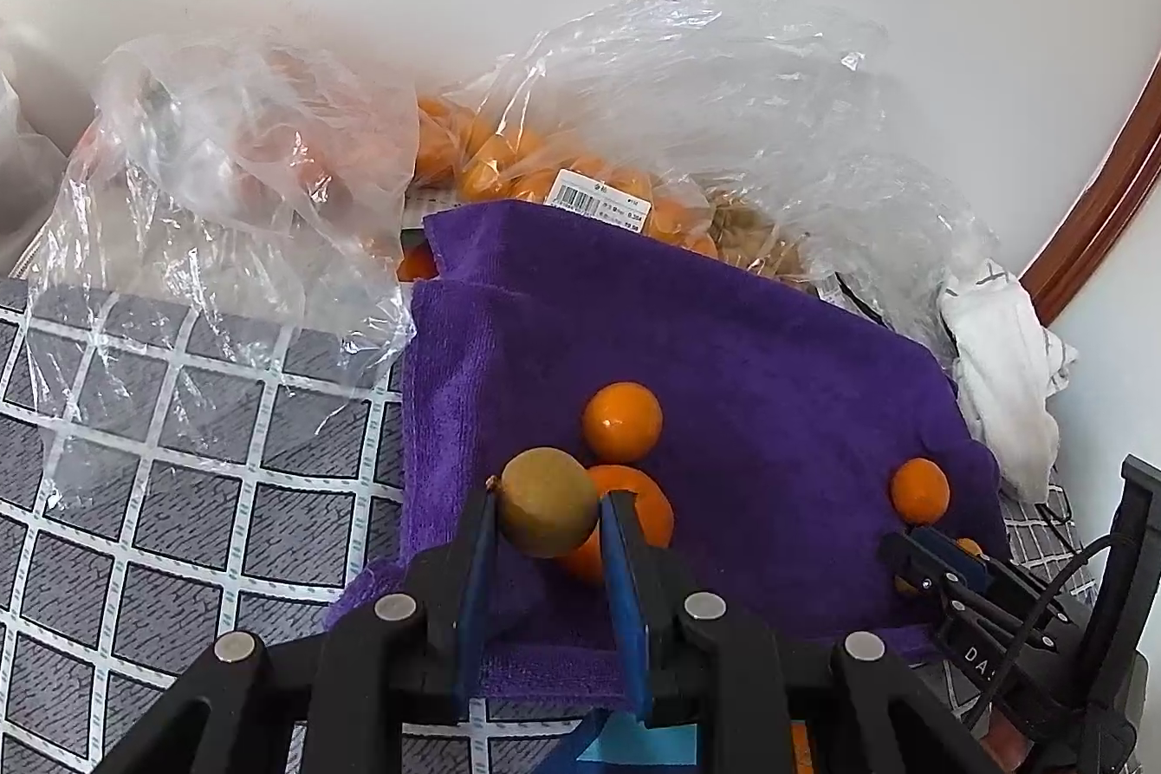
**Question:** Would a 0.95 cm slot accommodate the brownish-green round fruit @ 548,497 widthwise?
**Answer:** No

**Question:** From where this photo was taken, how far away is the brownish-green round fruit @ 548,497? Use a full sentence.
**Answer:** The brownish-green round fruit @ 548,497 sits 11 cm from the camera.

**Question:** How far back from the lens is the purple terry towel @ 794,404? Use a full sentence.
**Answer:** From the viewpoint of this photo, the purple terry towel @ 794,404 is 28 cm away.

